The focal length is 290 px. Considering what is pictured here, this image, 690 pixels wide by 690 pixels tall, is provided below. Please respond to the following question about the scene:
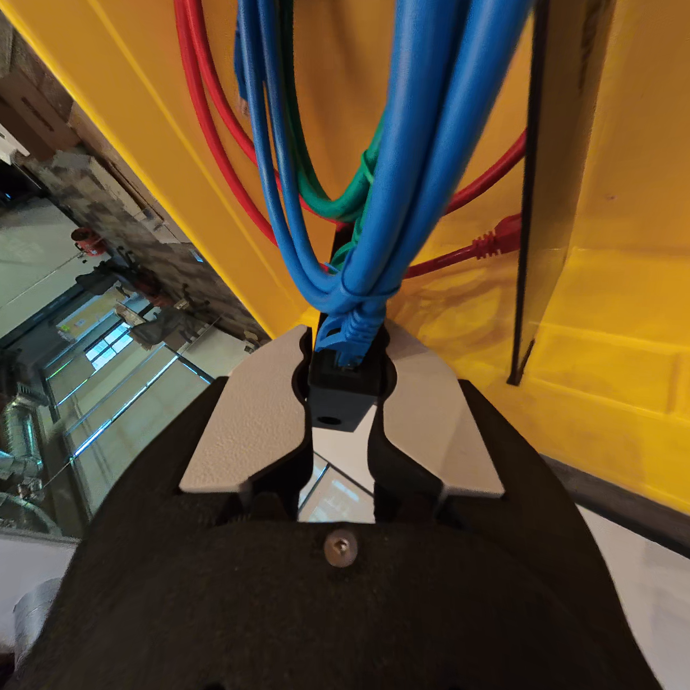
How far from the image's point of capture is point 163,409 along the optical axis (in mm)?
4258

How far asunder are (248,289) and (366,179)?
0.114 m

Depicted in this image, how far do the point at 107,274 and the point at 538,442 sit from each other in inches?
246.90

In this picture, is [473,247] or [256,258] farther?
[256,258]

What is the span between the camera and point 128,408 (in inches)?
180.07

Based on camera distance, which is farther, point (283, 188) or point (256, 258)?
point (256, 258)

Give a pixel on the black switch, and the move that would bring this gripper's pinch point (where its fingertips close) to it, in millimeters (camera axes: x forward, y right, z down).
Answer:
(341, 392), offset (-50, 0, 24)

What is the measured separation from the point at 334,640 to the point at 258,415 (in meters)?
0.050

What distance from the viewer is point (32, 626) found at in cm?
196.4

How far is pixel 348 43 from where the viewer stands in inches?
5.16

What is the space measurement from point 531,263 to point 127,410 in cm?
574.7

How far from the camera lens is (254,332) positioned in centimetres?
384.2

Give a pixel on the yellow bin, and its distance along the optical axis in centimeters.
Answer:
(597, 336), 11.4 centimeters

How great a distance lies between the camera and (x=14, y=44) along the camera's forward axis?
1.781 meters

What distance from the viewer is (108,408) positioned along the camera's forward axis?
4.742m

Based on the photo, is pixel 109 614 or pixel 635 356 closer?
pixel 109 614

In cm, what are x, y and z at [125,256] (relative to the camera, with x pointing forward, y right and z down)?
(459.5, -348.8, -140.0)

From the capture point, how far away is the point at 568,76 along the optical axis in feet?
0.203

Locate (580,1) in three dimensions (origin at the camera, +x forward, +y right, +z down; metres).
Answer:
(0.055, 0.045, -0.066)
